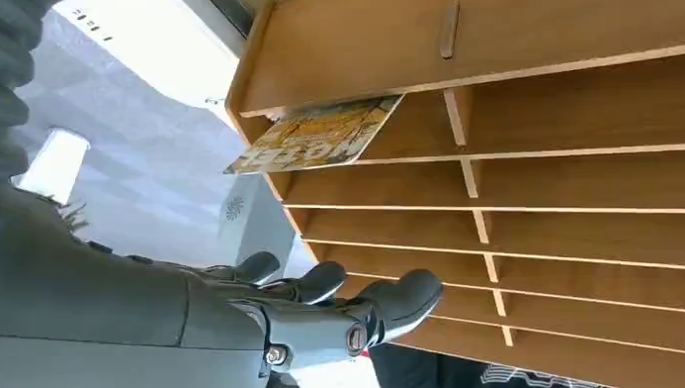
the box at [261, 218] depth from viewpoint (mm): 1392
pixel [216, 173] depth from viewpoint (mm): 2628
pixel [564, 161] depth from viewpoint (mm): 168
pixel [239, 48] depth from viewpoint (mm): 221
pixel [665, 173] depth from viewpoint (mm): 150
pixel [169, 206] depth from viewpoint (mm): 3580
